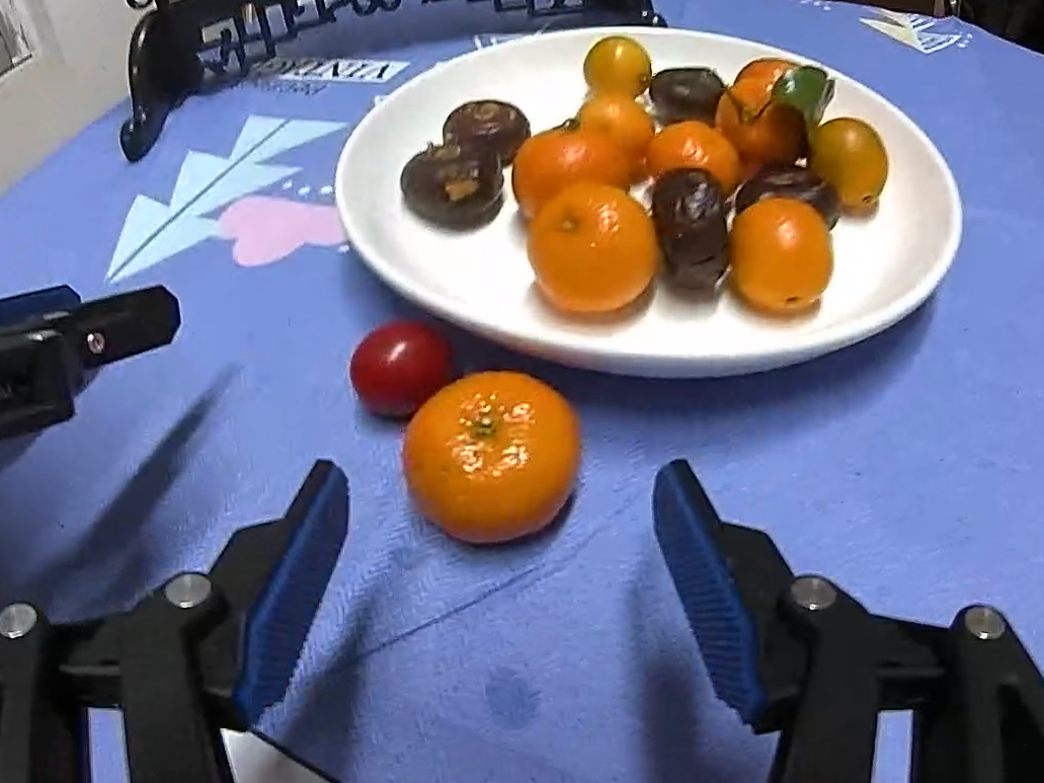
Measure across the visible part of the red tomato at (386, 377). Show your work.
Real size ≈ 3.1 cm
Opposite edges: (360, 402), (437, 332)
Apparent size = √((437 - 360)² + (402 - 332)²) = 104 px
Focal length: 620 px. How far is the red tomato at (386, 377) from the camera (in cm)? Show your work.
Depth = focal length · real size / apparent size = 620 · 3.1 / 104 = 18.5 cm
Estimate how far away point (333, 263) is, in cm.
25.4
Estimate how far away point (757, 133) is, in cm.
22.5
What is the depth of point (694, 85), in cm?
27.9
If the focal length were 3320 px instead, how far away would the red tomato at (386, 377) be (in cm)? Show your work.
Depth = focal length · real size / apparent size = 3320 · 3.1 / 104 = 99.0 cm
